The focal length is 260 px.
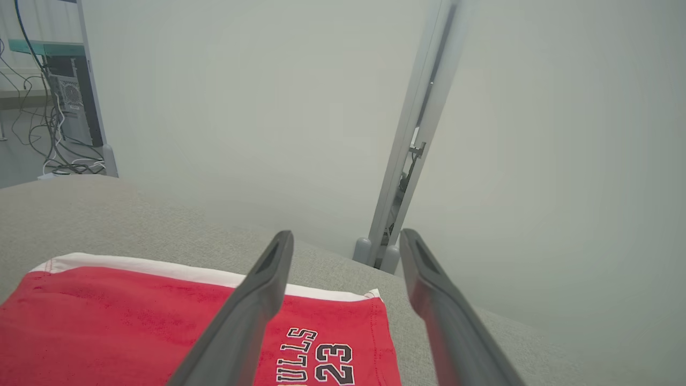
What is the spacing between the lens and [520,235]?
1.811 ft

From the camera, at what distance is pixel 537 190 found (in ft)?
1.664

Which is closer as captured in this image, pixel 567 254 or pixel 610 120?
pixel 610 120

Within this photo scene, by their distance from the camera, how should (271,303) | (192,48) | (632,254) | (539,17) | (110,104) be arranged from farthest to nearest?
(110,104) → (192,48) → (632,254) → (539,17) → (271,303)

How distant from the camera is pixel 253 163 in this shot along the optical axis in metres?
0.723

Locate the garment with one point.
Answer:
(160, 327)

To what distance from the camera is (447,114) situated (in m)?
0.519

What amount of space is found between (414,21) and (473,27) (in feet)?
0.339

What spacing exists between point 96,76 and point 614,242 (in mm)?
1439

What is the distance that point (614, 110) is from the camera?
417 mm

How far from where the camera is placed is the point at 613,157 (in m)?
0.441

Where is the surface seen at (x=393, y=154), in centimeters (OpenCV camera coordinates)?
(11.3, -13.4, 58.3)

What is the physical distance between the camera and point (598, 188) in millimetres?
468

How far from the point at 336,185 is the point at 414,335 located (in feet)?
1.451

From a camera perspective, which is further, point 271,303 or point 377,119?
point 377,119

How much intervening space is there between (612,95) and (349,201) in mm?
524

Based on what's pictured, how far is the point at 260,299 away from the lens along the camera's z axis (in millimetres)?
75

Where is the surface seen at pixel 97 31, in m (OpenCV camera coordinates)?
(-0.722, -0.542, 0.737)
